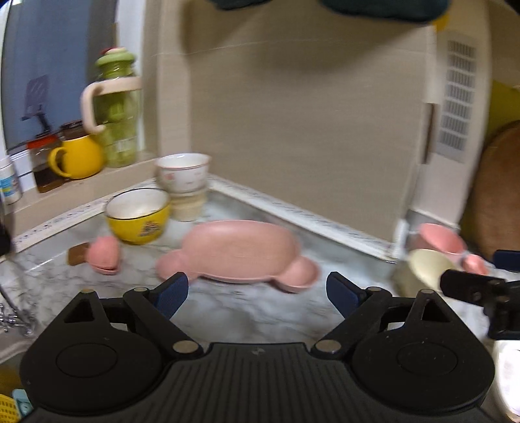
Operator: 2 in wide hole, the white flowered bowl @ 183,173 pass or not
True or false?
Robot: False
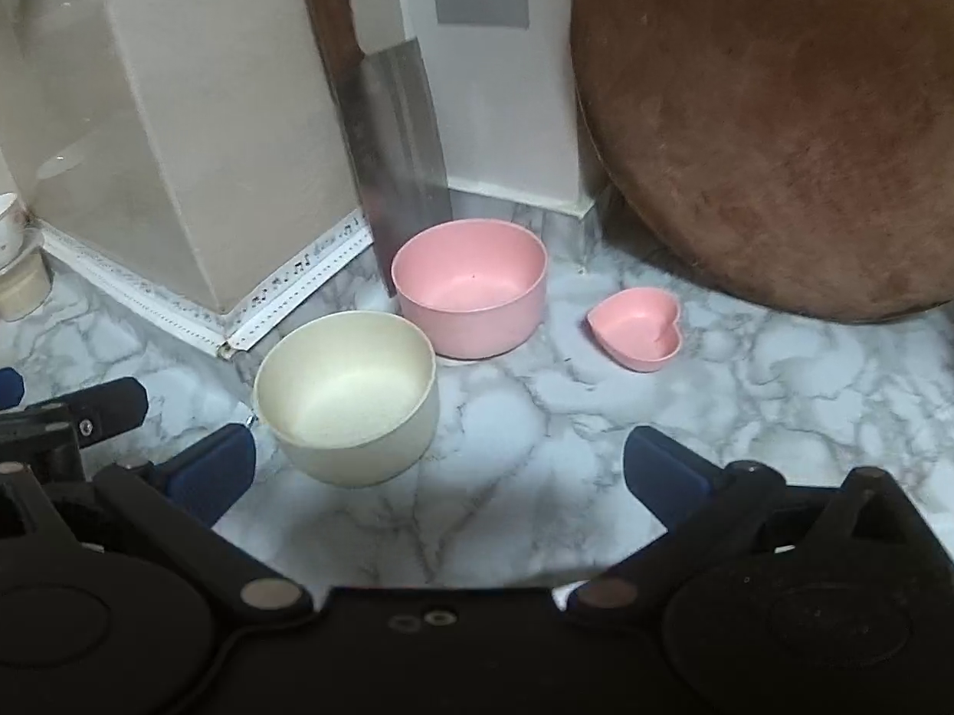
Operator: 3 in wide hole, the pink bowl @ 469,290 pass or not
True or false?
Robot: False
